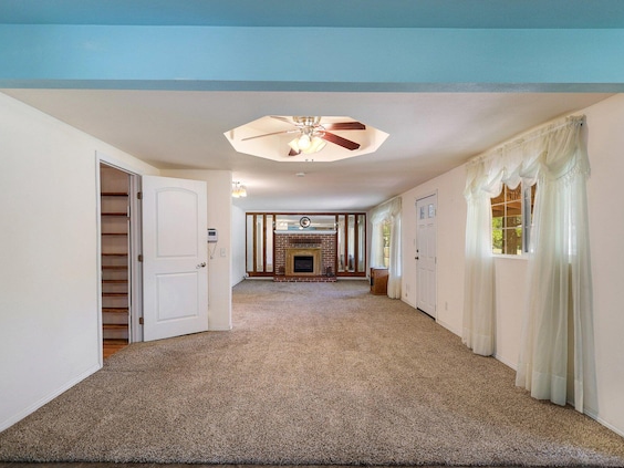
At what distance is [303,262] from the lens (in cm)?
938

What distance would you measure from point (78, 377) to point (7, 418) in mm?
638

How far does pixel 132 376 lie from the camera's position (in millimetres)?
2697

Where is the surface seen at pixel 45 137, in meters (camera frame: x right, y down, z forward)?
(-2.01, -0.72, 2.25)

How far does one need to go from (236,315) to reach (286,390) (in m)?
2.60

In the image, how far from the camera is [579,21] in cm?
138

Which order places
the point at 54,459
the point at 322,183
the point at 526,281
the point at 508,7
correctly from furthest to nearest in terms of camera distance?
the point at 322,183, the point at 526,281, the point at 54,459, the point at 508,7

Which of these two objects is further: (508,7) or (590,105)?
(590,105)

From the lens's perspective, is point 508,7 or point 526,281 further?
point 526,281

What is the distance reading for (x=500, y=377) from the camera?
8.84 feet

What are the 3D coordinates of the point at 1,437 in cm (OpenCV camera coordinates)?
(-192, 126, 185)

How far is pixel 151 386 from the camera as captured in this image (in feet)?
8.25

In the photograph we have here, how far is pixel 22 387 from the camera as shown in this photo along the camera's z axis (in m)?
2.06

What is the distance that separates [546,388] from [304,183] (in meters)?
3.78

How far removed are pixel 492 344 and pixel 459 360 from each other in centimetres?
40

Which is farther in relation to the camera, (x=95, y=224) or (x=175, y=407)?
(x=95, y=224)

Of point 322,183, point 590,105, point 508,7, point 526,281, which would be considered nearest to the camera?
point 508,7

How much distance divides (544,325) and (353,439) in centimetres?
162

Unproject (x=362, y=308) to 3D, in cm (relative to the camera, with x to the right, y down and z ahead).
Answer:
(90, 133, 548)

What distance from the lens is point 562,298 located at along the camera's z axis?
218cm

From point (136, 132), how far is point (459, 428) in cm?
331

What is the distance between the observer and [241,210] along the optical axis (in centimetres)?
897

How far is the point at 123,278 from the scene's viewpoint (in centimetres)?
390
